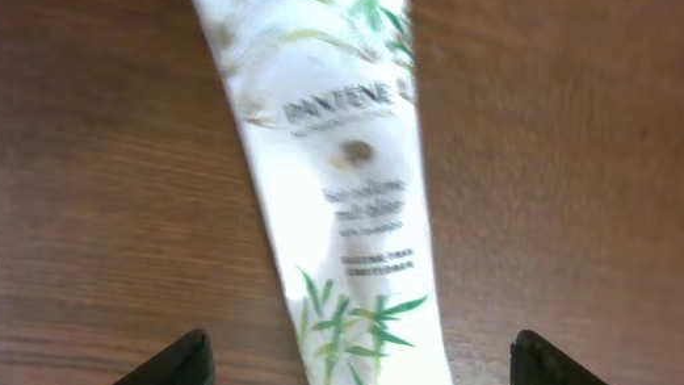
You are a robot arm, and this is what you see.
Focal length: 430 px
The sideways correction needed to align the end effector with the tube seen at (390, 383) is 1.3 cm to the right.
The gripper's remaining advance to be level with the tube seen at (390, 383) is 4.8 cm.
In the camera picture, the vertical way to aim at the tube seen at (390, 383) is down.
